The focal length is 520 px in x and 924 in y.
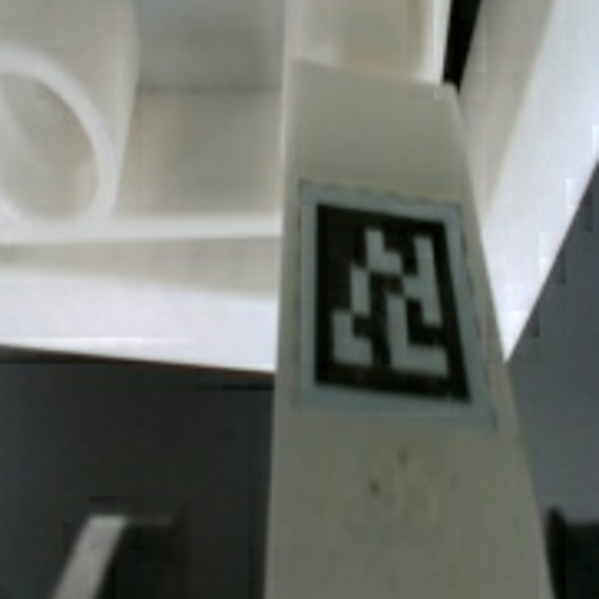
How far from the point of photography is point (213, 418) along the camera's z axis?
0.734 ft

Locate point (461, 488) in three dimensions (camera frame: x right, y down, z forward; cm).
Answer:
(1.9, 1.2, 6.0)

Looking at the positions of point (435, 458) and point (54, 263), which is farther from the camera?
point (54, 263)

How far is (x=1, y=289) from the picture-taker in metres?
0.139

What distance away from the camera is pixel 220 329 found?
145mm

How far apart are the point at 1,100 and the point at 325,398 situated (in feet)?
0.312

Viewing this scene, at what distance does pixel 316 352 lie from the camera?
6.8cm

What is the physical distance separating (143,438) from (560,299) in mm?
171

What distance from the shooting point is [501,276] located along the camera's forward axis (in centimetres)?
13.0

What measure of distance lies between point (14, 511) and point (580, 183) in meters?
0.263

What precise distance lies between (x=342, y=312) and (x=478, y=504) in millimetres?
22

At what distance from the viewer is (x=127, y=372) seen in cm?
20.8

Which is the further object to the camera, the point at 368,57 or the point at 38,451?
the point at 38,451

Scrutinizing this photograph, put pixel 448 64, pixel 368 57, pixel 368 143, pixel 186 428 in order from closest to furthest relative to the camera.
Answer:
pixel 368 143 → pixel 368 57 → pixel 448 64 → pixel 186 428

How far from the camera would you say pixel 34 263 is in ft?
0.448

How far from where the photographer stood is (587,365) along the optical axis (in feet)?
0.655

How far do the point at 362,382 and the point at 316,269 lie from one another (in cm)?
1.3

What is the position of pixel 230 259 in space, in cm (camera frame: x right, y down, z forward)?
(-1.8, -0.6, 14.0)

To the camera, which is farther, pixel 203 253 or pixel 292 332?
pixel 203 253

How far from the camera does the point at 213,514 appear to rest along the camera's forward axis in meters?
0.267

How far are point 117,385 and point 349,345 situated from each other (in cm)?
16.4

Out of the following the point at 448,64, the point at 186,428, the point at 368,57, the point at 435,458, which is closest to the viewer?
the point at 435,458

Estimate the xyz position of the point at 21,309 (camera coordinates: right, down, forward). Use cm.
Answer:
(-7.3, 0.1, 14.2)
